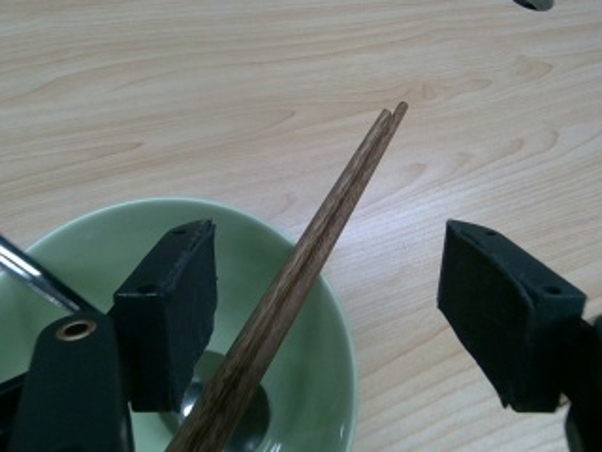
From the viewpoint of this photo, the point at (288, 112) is 269 millimeters away.
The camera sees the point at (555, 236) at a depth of 256 millimeters.
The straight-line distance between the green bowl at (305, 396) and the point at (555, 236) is 196 millimeters.
